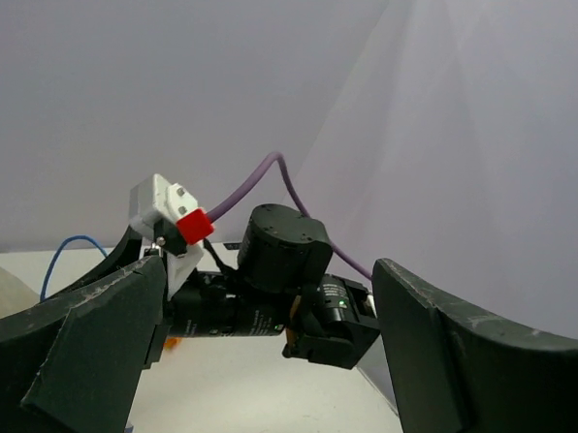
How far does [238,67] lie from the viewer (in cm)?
84.0

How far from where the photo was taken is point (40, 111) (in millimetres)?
659

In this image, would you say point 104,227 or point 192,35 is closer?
point 192,35

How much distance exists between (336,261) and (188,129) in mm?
533

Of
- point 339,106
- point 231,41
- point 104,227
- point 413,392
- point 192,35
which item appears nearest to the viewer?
point 413,392

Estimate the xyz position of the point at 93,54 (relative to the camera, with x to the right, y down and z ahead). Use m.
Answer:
(-0.342, -0.284, 0.657)

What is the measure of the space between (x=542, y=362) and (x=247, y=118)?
939 millimetres

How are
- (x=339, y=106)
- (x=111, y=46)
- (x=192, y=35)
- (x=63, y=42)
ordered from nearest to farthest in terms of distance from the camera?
(x=63, y=42) → (x=111, y=46) → (x=192, y=35) → (x=339, y=106)

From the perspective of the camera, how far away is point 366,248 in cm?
101.9

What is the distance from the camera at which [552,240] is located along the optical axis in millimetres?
731

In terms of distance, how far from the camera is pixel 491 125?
0.81 m

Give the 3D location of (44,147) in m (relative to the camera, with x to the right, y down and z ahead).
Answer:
(-0.459, -0.129, 0.698)

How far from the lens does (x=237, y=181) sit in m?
1.06

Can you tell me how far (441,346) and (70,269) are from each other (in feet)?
2.91

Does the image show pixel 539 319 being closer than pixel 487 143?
Yes

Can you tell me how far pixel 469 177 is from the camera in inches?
32.88

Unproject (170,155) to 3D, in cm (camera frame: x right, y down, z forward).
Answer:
(-27.5, -14.1, 87.5)

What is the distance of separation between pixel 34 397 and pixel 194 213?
7.54 inches

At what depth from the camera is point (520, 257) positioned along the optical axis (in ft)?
2.52

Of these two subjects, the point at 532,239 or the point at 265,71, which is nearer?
the point at 532,239

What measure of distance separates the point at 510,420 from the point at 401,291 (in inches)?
2.04

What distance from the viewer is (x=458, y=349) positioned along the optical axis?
77mm

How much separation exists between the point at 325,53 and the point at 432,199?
446 millimetres
